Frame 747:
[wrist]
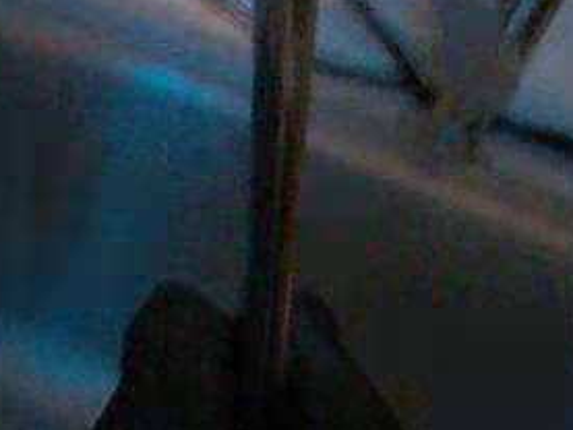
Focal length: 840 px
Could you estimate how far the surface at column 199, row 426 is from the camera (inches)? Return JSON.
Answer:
{"answer_in": 2.7}
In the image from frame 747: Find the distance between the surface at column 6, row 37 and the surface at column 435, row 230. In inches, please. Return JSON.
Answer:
{"answer_in": 7.4}
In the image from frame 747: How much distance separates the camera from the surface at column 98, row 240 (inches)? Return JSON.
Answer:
{"answer_in": 13.8}
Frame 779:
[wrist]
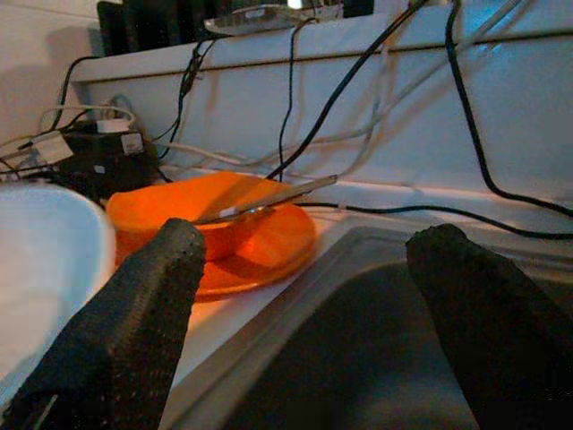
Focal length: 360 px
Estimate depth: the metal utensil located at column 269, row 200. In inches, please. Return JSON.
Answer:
{"answer_in": 12.7}
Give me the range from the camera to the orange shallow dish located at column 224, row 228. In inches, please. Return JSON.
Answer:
{"answer_in": 12.9}
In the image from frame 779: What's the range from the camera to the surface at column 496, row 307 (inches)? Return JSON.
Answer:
{"answer_in": 2.7}
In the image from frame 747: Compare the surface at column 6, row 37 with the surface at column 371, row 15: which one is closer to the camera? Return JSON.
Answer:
{"answer": "surface at column 6, row 37"}
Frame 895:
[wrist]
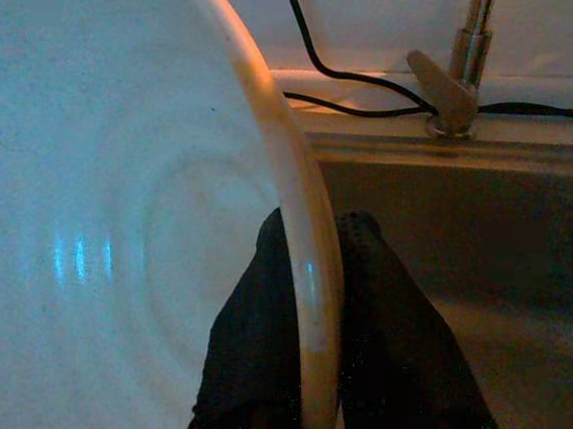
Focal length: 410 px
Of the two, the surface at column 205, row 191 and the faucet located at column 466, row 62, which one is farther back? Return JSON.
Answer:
{"answer": "faucet located at column 466, row 62"}
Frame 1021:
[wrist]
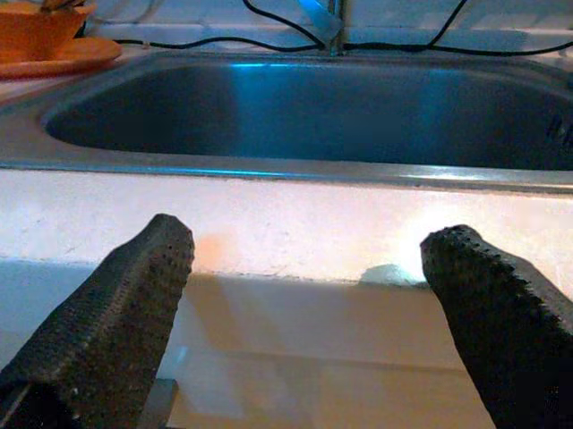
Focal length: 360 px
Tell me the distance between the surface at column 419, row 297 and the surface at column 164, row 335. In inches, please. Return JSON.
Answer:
{"answer_in": 2.9}
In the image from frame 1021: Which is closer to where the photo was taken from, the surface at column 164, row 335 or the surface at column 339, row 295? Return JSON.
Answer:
{"answer": "surface at column 164, row 335"}
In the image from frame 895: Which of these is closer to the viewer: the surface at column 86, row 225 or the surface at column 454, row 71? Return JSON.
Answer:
{"answer": "surface at column 86, row 225"}
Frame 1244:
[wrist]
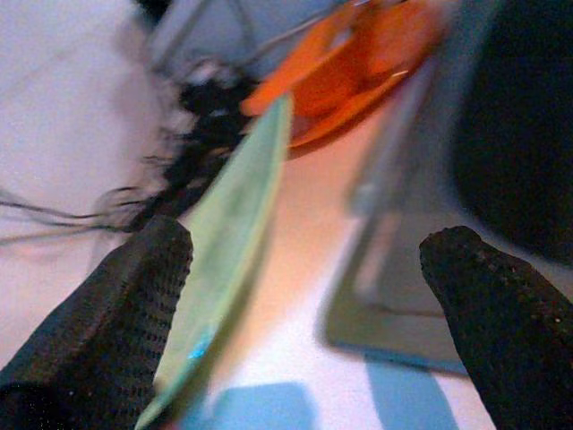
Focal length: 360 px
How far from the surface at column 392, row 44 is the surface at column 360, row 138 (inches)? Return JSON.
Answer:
{"answer_in": 5.5}
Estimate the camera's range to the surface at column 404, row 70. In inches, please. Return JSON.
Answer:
{"answer_in": 12.8}
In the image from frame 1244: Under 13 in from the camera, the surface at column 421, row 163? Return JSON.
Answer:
{"answer": true}
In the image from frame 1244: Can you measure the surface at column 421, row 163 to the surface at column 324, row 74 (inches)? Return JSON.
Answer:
{"answer_in": 6.5}
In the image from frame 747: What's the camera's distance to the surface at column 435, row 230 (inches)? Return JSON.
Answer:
{"answer_in": 13.8}
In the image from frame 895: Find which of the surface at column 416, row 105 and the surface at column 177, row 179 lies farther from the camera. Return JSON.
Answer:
{"answer": "surface at column 416, row 105"}
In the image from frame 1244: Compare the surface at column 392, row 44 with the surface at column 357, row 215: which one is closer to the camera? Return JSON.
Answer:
{"answer": "surface at column 357, row 215"}
